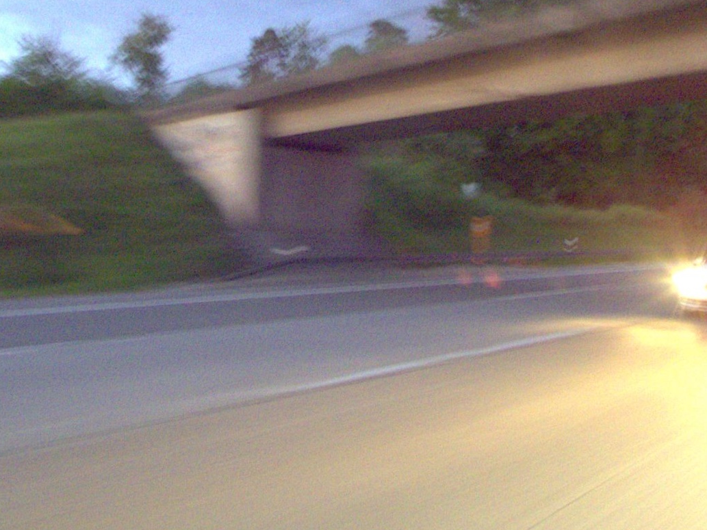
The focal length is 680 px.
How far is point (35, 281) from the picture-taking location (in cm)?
1791

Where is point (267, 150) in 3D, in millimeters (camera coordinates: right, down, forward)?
(-3059, -3943, 23842)

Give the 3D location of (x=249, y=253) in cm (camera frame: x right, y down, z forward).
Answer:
(-342, -36, 2201)

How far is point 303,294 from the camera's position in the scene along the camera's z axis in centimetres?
1691

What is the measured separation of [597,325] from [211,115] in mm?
16813

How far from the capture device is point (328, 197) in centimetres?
2639

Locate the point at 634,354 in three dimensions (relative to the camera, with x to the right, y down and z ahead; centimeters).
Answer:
(341, 105, 900)

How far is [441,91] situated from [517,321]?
9.20 meters

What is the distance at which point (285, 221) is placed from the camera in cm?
2473

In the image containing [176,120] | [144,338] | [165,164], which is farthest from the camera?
[176,120]

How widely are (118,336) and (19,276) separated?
31.3ft

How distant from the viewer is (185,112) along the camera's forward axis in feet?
81.7

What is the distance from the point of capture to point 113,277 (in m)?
17.0

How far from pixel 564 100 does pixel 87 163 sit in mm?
15177

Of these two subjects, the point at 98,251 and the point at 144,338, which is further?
the point at 98,251

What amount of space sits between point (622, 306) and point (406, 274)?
10678 mm

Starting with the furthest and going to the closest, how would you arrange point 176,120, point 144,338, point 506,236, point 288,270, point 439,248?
point 506,236 → point 439,248 → point 176,120 → point 288,270 → point 144,338

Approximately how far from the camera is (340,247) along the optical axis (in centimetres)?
2561

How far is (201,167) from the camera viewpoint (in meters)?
24.8

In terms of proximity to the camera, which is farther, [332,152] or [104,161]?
[332,152]

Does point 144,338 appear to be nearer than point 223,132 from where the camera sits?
Yes

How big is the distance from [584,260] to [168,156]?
22.3 m

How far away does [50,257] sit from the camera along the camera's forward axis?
18914mm
